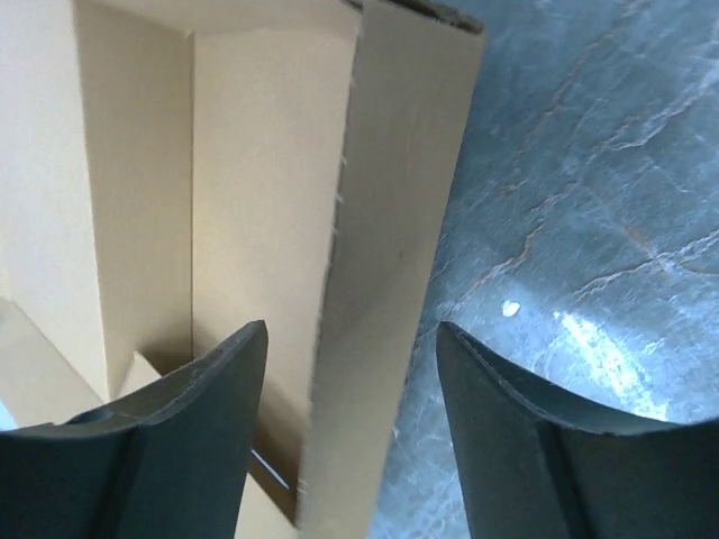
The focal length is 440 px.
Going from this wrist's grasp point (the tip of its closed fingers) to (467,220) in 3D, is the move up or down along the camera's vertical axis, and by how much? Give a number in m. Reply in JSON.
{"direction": "up", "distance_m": 0.041}

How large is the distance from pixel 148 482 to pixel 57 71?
0.23m

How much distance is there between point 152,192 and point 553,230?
0.709ft

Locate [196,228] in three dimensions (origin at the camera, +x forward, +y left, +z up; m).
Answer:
(0.281, 0.104, 0.027)

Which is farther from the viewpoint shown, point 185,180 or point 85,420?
point 185,180

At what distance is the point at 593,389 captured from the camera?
171 millimetres

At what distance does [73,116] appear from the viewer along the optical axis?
22.0cm

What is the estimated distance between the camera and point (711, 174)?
0.443ft

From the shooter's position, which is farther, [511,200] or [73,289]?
[73,289]

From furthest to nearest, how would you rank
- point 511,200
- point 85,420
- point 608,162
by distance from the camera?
point 511,200 → point 608,162 → point 85,420

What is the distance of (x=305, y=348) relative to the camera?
0.24m

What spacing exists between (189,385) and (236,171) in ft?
0.57

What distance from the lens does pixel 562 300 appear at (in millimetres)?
169

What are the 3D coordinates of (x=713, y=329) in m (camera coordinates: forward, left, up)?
(0.145, -0.119, -0.020)

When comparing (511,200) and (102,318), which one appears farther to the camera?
(102,318)

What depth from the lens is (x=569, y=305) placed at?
0.552ft

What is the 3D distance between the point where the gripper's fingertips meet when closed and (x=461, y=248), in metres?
0.07

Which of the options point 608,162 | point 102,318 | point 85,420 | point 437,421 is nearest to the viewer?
point 85,420

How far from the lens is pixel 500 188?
171mm

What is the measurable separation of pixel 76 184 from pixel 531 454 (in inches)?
10.15

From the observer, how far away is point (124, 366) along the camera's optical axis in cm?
28.9

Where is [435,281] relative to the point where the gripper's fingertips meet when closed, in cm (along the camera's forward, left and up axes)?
(4.9, -3.7, 1.6)

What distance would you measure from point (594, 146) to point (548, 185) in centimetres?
2.0

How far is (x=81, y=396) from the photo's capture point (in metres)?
0.31

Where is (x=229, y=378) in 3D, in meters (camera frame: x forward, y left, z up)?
(0.106, 0.031, -0.026)

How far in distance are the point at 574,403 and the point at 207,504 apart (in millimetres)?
76

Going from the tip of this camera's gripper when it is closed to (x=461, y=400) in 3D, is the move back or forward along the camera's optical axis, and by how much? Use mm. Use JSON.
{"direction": "back", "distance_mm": 31}
